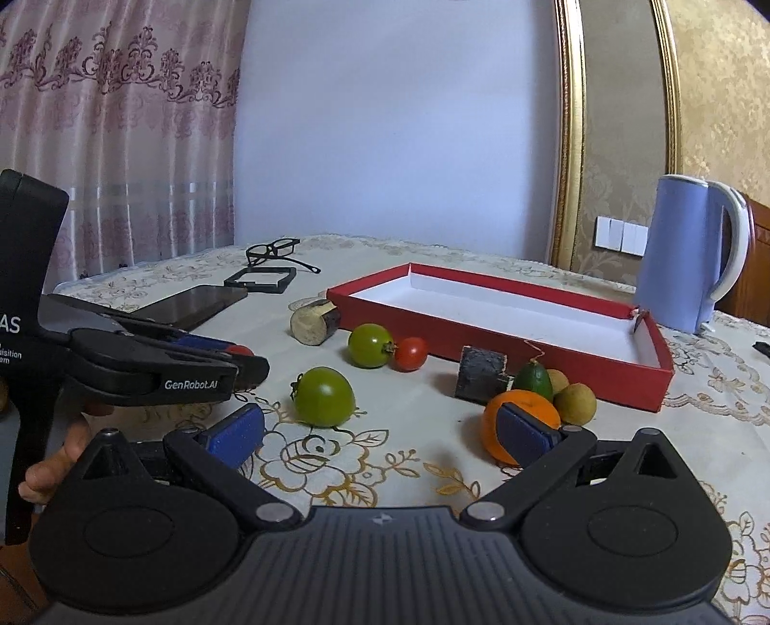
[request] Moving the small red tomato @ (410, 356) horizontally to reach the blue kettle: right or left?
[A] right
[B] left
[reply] A
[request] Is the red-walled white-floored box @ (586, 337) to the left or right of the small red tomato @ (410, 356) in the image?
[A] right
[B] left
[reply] A
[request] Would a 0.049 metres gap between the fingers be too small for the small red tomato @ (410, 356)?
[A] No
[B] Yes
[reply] A
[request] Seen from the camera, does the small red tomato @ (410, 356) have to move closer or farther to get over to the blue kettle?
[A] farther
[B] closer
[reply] A
